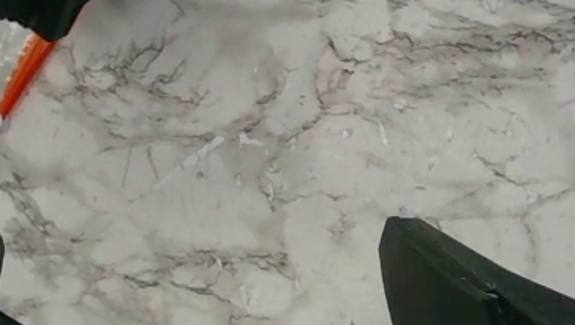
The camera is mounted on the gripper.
Input: Where along the depth axis is the spot at pixel x=302, y=130, counting from the camera?
A: 66.3 cm
B: 24.3 cm
C: 14.7 cm
D: 40.1 cm
Output: D
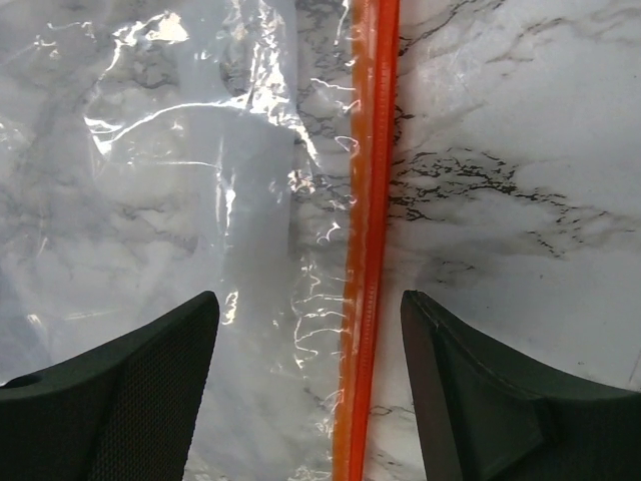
Input: Where along the depth axis is the spot at pixel x=115, y=75, counting from the camera?
A: 9.0 cm
B: 19.2 cm
C: 13.2 cm
D: 28.1 cm
Output: B
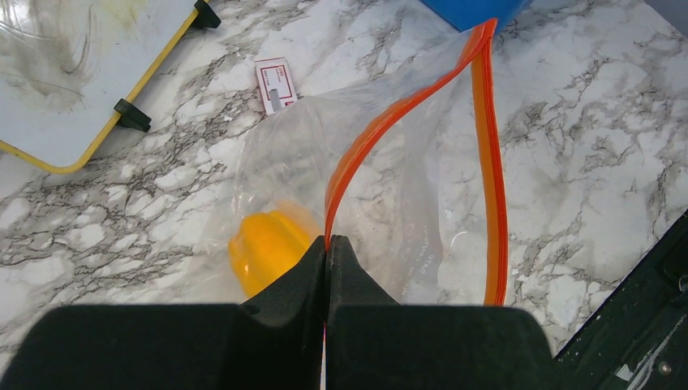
Input: Where along the depth axis is the spot at pixel x=638, y=175, counting from the camera?
A: 65.0 cm
B: 43.1 cm
Output: B
